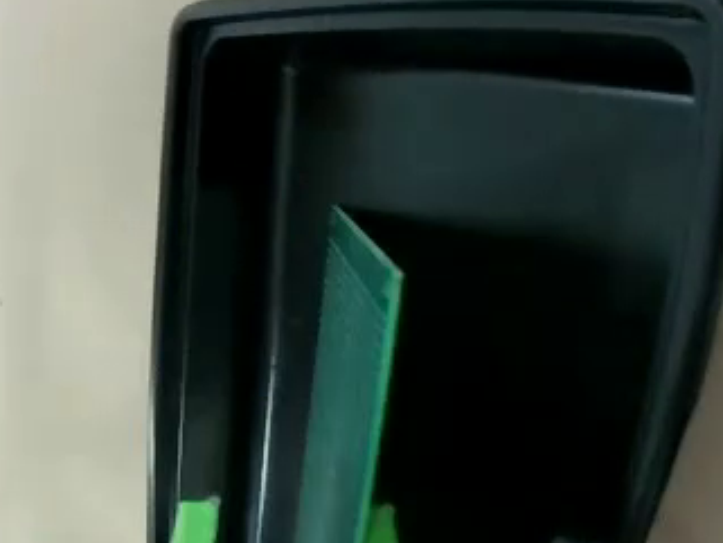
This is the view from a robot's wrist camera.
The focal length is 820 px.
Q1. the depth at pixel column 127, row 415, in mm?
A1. 283 millimetres

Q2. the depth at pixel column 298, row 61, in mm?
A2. 195 millimetres

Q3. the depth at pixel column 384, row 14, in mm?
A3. 147 millimetres

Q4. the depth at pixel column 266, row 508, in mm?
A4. 223 millimetres

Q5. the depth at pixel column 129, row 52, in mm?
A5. 267 millimetres

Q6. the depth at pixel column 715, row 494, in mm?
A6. 135 millimetres

